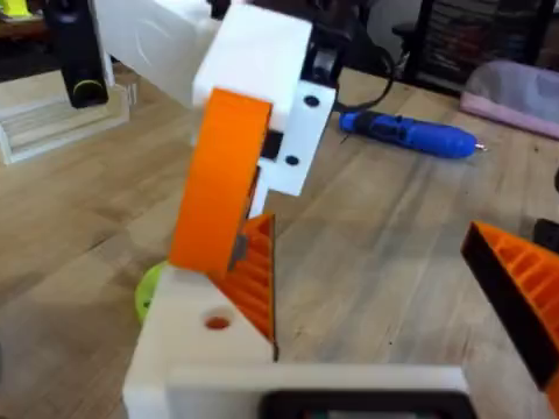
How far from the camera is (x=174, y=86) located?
258 millimetres

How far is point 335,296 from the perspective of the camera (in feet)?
1.32

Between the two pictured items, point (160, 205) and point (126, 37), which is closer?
point (126, 37)

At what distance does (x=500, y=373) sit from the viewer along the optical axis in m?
0.36

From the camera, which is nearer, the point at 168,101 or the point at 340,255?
the point at 340,255

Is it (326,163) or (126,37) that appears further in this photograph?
(326,163)

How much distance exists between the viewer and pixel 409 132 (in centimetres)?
66.6

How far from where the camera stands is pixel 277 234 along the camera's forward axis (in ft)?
1.54

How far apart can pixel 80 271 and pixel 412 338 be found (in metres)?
0.31

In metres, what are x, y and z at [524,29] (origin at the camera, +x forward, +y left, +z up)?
(1.756, -0.998, 0.732)

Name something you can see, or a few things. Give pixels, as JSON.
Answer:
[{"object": "holder", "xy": [147, 290]}, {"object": "clear tray", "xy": [40, 111]}]

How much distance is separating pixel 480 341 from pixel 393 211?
196 millimetres

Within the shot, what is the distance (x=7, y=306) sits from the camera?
0.35m

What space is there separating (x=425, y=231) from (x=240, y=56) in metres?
0.43

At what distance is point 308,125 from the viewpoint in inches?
8.36

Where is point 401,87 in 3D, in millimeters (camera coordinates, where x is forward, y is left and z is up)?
(934, -265, 265)

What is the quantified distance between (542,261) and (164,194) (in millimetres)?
429

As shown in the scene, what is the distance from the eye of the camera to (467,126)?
2.624 feet
